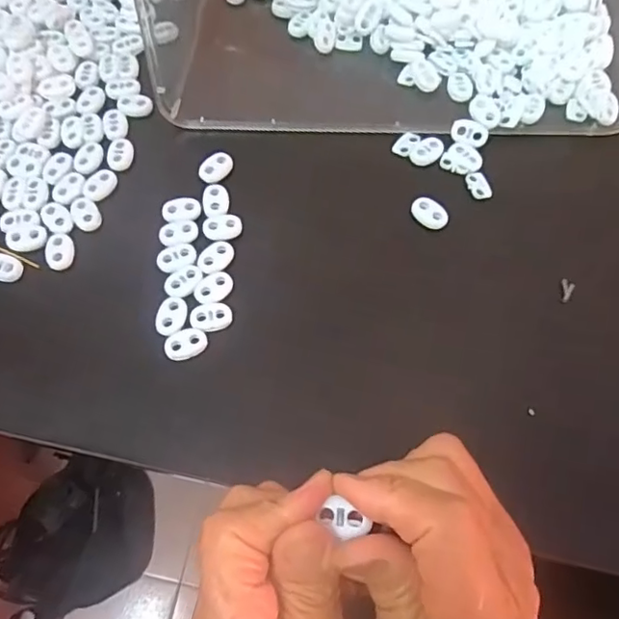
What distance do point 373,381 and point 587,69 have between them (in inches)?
9.59

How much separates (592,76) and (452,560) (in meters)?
0.332

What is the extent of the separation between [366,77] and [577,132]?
0.458ft

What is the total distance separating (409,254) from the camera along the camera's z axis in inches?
13.44

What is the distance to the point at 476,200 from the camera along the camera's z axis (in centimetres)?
34.9

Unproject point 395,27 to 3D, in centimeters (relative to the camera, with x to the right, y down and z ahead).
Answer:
(5.7, -18.7, 38.9)

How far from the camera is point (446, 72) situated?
1.251 ft

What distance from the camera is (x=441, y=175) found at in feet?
1.167

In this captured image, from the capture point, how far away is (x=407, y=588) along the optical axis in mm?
190

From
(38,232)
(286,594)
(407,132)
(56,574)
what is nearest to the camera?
(286,594)

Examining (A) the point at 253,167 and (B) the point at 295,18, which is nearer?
(A) the point at 253,167

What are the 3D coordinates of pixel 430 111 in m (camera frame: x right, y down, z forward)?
(0.077, -0.127, 0.373)

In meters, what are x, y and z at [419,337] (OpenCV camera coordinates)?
(0.064, 0.017, 0.337)

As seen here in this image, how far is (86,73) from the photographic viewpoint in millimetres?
377

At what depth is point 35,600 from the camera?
89.4 cm

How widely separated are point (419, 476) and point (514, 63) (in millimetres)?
301

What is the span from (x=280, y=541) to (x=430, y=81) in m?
0.302

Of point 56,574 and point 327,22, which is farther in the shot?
point 56,574

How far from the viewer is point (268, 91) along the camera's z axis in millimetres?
377

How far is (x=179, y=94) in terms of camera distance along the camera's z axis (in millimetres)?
361

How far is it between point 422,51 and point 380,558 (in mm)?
328

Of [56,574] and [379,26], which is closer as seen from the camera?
[379,26]

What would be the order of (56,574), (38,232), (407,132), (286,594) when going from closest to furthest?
(286,594) < (38,232) < (407,132) < (56,574)
